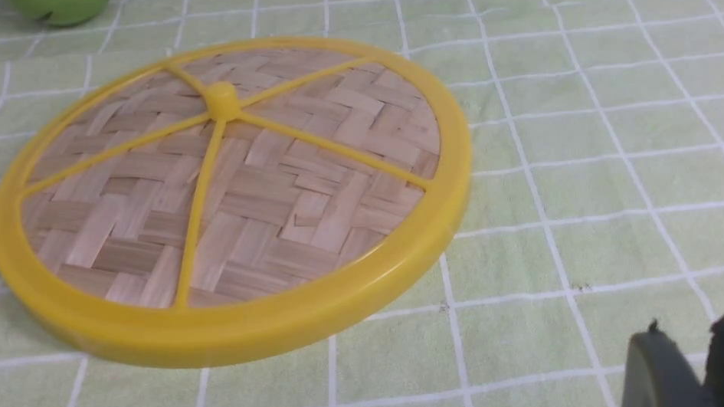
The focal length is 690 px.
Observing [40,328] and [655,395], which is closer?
[655,395]

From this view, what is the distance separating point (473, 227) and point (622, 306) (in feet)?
0.245

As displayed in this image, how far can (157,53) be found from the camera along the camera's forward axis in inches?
18.15

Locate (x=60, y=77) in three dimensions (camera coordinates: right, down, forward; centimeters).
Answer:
(-18.6, -7.8, 45.2)

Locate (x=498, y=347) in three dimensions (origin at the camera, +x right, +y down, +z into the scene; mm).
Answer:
(52, 55, 263)

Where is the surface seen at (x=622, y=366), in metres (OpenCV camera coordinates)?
(0.096, 0.060, 0.250)

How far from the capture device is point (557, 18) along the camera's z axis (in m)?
0.436

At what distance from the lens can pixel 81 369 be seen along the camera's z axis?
0.280 meters

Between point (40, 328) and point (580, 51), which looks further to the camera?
point (580, 51)

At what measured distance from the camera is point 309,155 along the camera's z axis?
12.35 inches

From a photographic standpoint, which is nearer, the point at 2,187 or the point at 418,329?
the point at 418,329

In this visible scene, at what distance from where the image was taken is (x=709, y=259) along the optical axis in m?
0.281

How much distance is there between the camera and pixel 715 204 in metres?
0.303

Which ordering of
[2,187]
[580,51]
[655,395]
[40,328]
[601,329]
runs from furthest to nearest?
[580,51] → [2,187] → [40,328] → [601,329] → [655,395]

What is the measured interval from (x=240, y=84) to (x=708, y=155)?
0.235 meters

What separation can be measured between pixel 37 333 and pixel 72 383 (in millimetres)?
35

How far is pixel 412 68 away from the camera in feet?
1.253

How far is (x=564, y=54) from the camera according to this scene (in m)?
0.406

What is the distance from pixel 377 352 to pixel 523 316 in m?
0.060

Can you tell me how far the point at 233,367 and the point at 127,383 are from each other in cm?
4.0

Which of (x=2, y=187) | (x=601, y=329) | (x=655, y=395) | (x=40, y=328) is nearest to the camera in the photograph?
(x=655, y=395)

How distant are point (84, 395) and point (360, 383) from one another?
0.104 metres

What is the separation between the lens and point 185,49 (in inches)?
18.25
